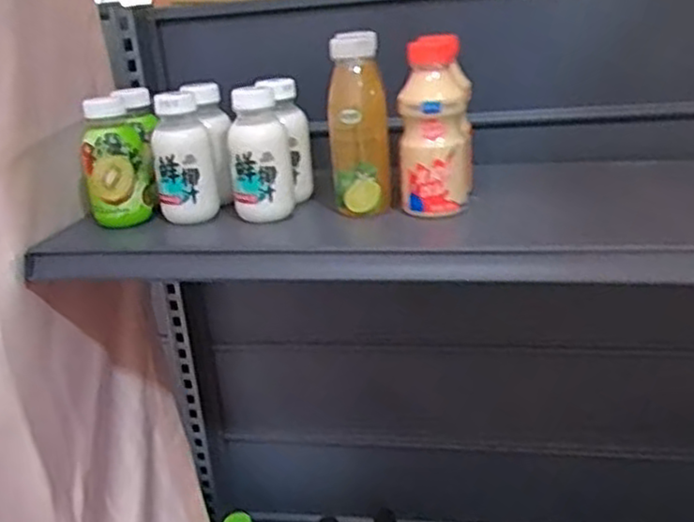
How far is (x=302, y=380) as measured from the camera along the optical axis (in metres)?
1.10

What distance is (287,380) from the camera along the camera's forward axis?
3.611 feet

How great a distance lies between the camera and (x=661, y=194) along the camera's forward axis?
0.88 m

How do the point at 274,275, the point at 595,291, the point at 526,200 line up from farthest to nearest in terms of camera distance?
the point at 595,291 → the point at 526,200 → the point at 274,275

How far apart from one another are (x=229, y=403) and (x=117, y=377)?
25.3 centimetres

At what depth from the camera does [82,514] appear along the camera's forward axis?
807mm

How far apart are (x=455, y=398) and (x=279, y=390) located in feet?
0.85

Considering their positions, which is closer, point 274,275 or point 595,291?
point 274,275

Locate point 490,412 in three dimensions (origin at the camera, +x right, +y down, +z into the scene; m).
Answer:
(0.208, 0.220, 1.080)

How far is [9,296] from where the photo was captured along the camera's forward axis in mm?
710

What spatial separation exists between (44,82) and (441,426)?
27.64 inches

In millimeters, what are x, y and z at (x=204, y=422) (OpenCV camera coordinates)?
(-209, 238, 1095)

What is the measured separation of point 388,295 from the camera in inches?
41.46

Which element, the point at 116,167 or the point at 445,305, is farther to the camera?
the point at 445,305

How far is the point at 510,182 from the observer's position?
2.762 feet

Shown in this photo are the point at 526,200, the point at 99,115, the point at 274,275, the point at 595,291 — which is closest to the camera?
the point at 274,275

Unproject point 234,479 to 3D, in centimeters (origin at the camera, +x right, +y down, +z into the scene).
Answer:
(-17.1, 33.2, 113.3)

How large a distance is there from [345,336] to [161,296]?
0.27m

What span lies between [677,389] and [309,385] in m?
0.53

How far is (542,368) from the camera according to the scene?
1062mm

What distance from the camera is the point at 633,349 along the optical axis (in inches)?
41.11

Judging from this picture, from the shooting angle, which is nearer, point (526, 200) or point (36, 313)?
point (36, 313)

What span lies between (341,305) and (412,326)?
0.349ft
